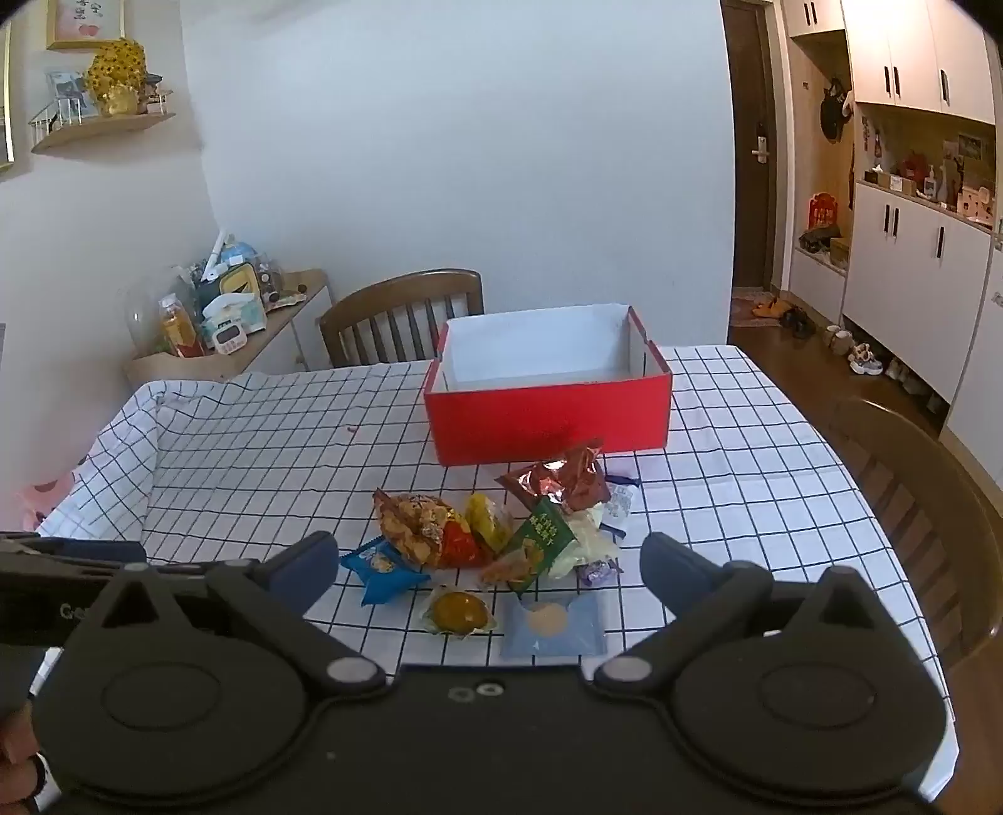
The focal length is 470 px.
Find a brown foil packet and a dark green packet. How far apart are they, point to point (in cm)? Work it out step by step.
Brown foil packet: at (572, 482), depth ≈ 42.8 cm
Dark green packet: at (545, 533), depth ≈ 40.2 cm
Offset in the image plane ≈ 5.0 cm
Depth offset = 42.8 - 40.2 = 2.6 cm
Distance = sqrt(offset in the image plane^2 + depth offset^2) = sqrt(5.0^2 + 2.6^2) = 5.6 cm
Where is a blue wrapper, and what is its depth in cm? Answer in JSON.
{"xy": [377, 564], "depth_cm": 41.4}
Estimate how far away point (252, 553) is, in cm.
49.0
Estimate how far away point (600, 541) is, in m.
0.400
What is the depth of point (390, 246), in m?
1.327
